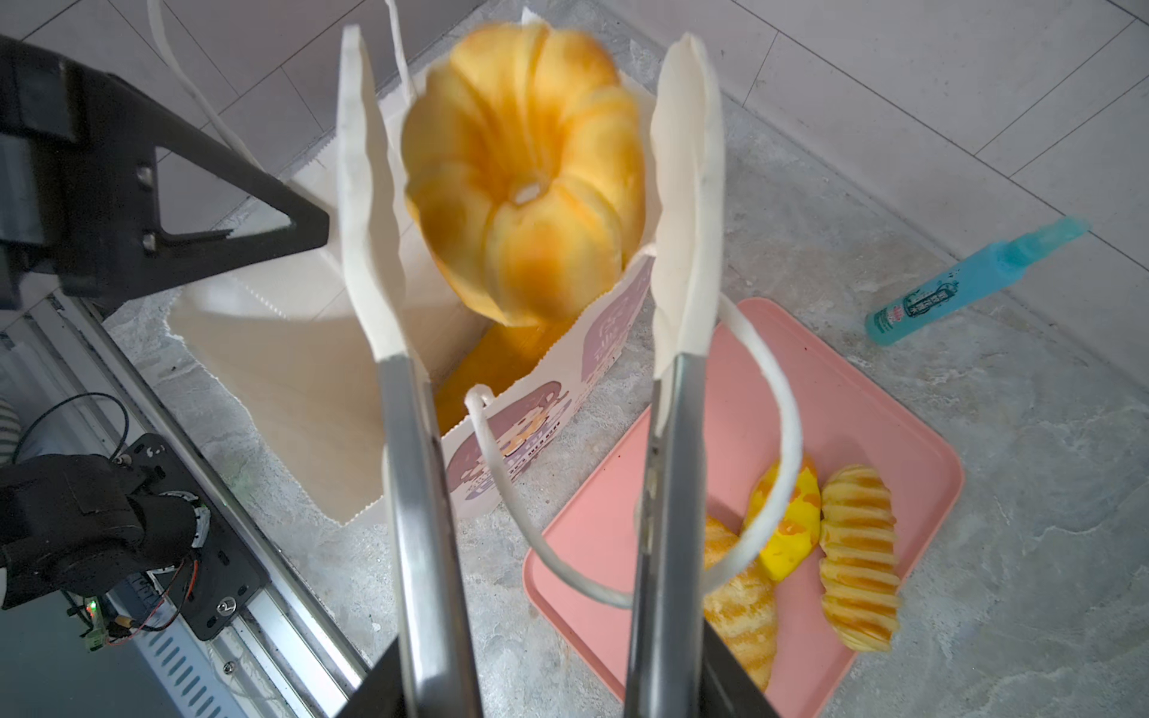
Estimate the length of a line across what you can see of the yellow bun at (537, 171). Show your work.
Actual size ≈ 6.9 cm
Edges: (407, 186), (644, 160)
Size in pixels = √((644 − 407)² + (186 − 160)²) = 238 px
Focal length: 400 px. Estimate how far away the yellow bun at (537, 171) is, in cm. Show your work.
Depth = focal length × actual size / size in pixels = 400 × 6.9 / 238 = 11.6 cm
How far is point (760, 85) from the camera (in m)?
0.504
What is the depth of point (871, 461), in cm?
40.4
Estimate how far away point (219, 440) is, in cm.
42.7
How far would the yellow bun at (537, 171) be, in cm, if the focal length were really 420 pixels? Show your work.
Depth = focal length × actual size / size in pixels = 420 × 6.9 / 238 = 12.2 cm
